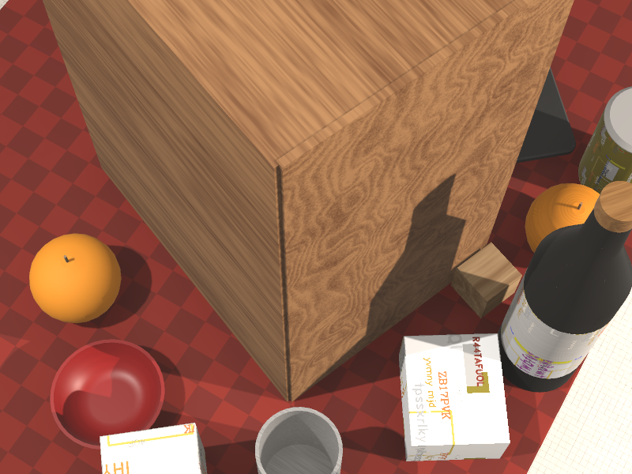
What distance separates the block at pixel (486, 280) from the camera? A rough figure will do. Somewhere near 972 millimeters.
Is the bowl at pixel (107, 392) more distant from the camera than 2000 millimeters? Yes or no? no
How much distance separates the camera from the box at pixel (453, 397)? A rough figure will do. The depth is 912 millimeters.
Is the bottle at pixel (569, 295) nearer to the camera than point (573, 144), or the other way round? the bottle at pixel (569, 295)
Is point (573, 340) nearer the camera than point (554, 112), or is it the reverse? Looks like point (573, 340).
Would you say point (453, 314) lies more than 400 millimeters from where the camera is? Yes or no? yes
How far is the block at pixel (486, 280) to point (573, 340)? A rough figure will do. About 140 millimeters, straight-line.
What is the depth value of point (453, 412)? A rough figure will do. Somewhere near 907 millimeters.
